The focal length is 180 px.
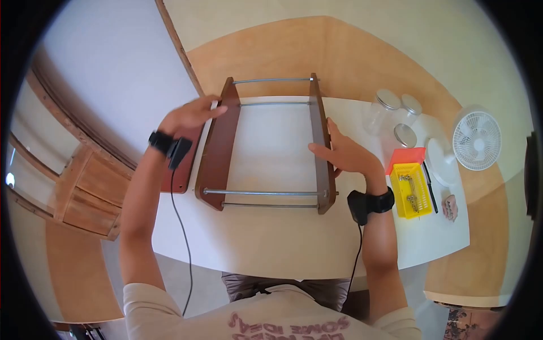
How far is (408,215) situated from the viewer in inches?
14.93

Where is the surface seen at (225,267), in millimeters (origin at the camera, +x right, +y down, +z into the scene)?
(-127, 247, 412)

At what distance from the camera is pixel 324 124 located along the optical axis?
0.366 meters

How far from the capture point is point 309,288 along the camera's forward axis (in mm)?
503

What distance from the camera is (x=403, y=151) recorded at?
39.2 centimetres

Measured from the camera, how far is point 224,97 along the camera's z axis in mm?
443

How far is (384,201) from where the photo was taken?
267 mm

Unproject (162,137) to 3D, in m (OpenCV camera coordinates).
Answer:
(-0.206, -0.072, 0.273)

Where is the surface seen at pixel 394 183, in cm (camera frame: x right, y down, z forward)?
(34.8, 2.2, 40.9)

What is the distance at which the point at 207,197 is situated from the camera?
1.425 feet

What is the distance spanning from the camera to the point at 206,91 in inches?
39.77

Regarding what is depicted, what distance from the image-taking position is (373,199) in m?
0.277
